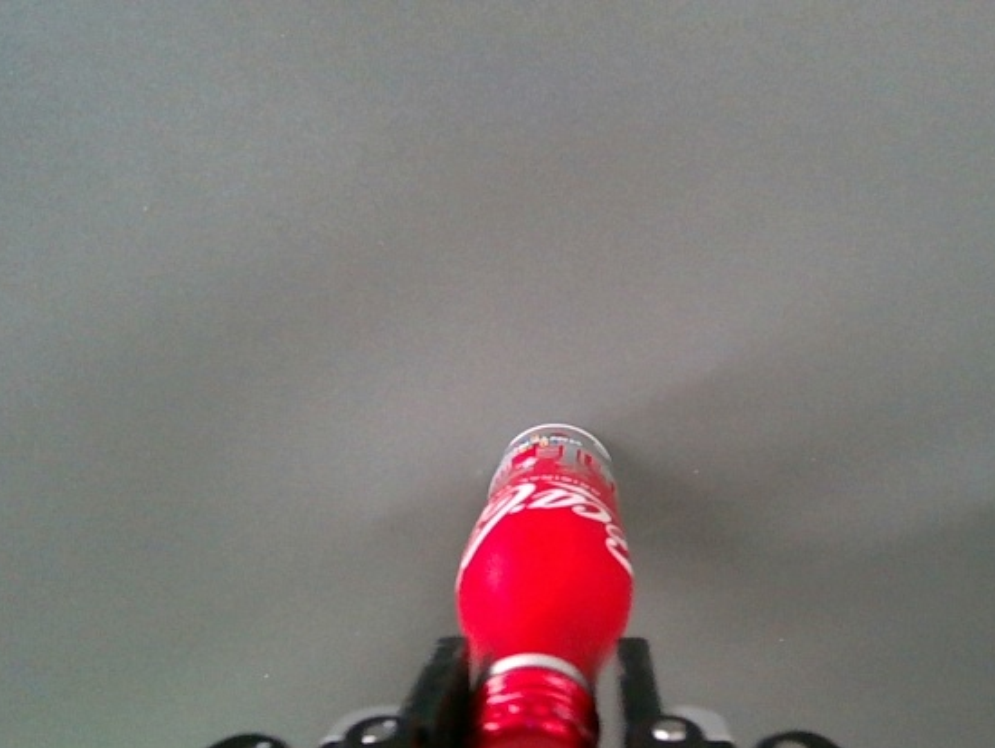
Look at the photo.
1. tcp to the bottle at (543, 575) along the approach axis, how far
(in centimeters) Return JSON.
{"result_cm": 1.8}
